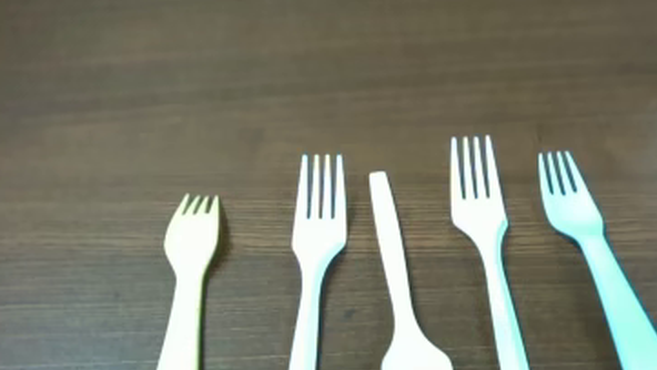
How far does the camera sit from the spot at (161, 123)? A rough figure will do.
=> The camera is 0.38m from the spot at (161, 123).
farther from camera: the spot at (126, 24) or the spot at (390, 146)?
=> The spot at (126, 24) is further.
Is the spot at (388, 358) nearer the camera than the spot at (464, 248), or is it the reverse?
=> I'd say the spot at (388, 358).
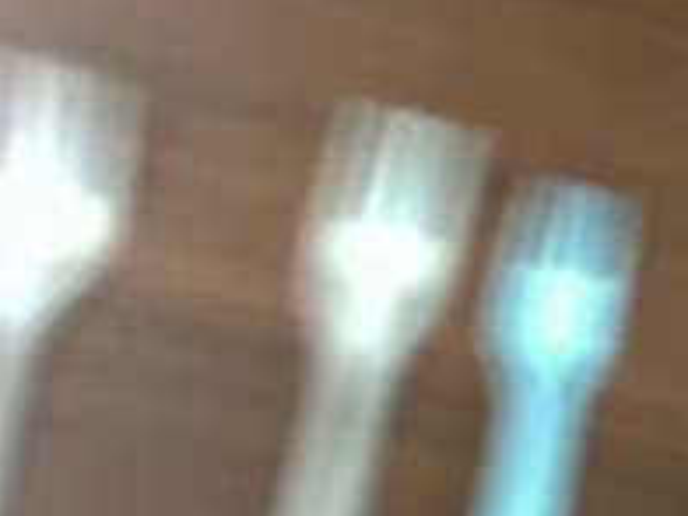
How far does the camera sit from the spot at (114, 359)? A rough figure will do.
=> The camera is 0.30m from the spot at (114, 359).
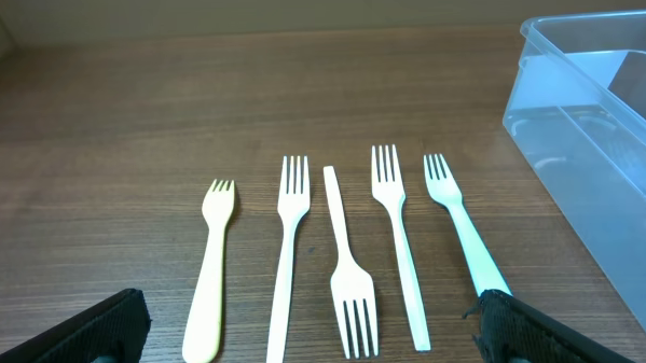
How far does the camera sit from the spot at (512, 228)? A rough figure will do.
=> The camera is 0.27m from the spot at (512, 228).
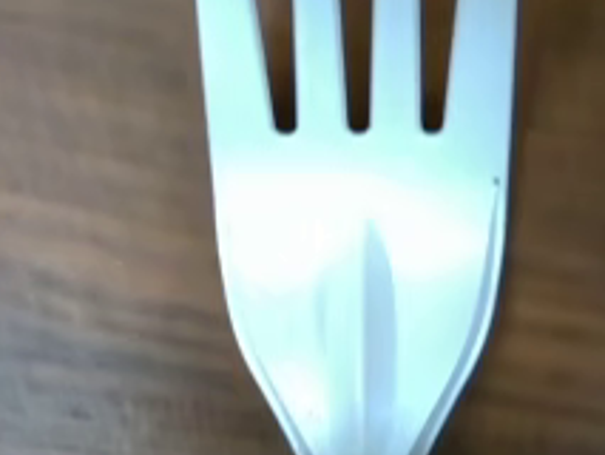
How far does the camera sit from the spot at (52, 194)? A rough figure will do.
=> The camera is 0.09m from the spot at (52, 194).
